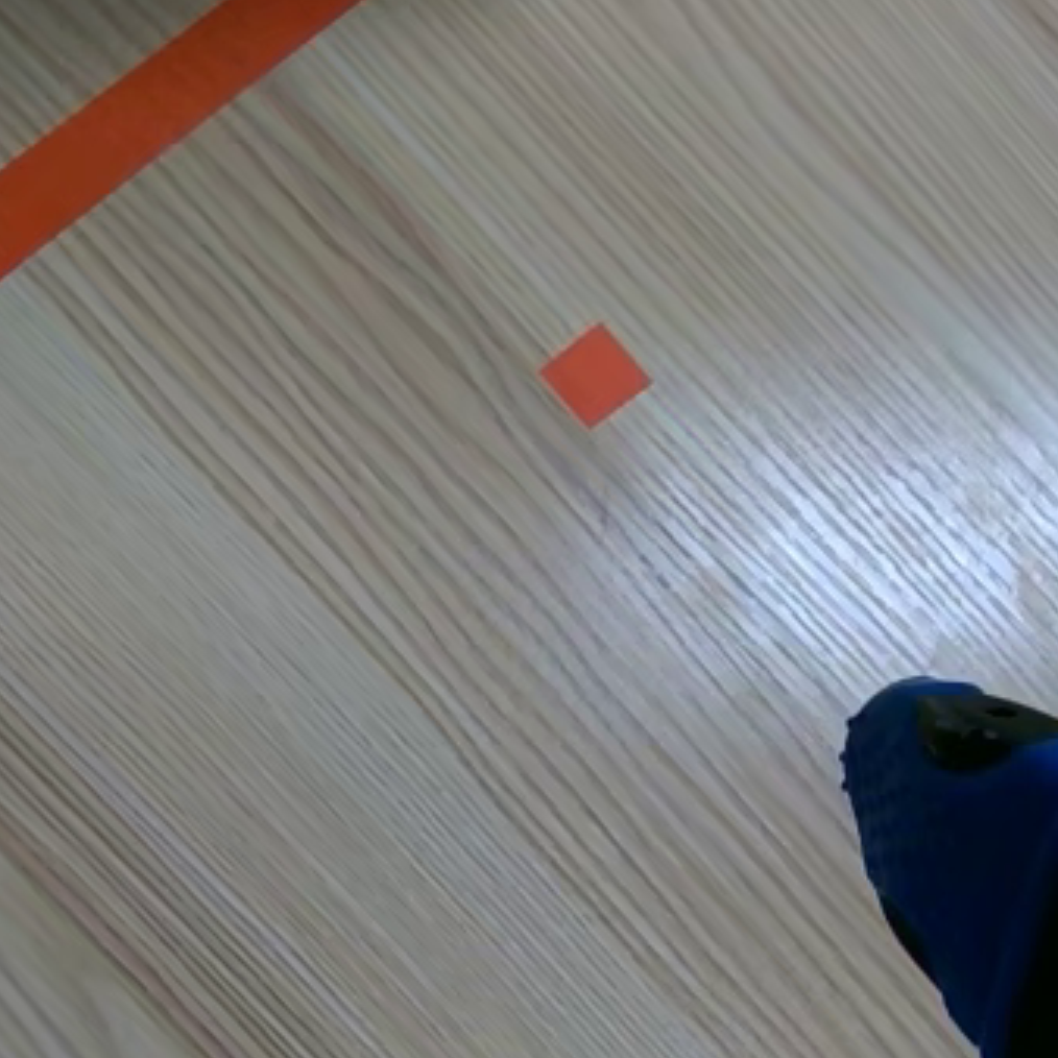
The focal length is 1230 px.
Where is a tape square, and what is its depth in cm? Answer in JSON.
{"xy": [593, 370], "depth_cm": 29.6}
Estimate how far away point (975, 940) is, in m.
0.094
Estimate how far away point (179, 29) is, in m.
0.289
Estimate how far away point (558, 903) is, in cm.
28.5
